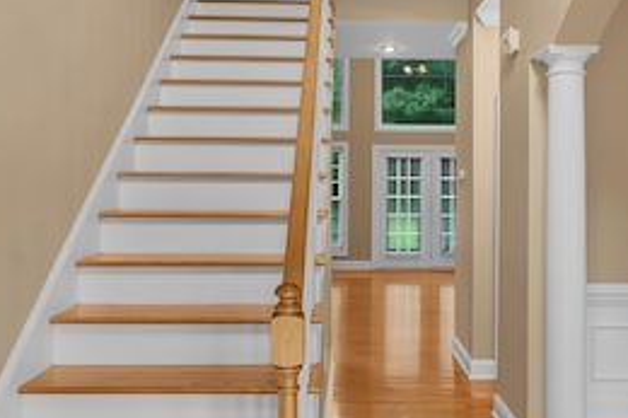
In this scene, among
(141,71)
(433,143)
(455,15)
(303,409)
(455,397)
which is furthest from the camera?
(433,143)

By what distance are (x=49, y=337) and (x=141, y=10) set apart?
2.06 metres

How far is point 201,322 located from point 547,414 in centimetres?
174

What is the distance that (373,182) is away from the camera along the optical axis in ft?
42.8

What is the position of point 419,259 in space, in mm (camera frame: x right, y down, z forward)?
(1808, 849, 13123)

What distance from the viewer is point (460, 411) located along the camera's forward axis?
15.9 ft

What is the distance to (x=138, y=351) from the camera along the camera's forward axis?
294cm

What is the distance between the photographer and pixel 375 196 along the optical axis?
1302 cm

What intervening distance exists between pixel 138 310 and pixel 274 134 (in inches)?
57.5

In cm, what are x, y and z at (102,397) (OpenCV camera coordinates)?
(-70, 62, 265)

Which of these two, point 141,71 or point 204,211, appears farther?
point 141,71

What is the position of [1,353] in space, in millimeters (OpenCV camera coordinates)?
(-1016, 470, 2615)

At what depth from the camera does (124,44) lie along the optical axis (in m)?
3.97

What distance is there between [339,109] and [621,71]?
28.1 ft

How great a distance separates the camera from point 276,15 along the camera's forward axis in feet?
18.3

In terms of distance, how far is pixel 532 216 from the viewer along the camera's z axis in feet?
13.0

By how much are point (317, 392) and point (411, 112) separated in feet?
34.1

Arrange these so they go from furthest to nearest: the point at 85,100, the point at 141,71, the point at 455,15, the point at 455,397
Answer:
1. the point at 455,15
2. the point at 455,397
3. the point at 141,71
4. the point at 85,100

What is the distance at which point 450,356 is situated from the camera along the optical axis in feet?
21.0

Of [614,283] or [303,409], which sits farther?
[614,283]

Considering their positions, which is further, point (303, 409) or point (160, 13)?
point (160, 13)

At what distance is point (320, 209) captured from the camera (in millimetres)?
3779

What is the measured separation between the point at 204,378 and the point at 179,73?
2.52m
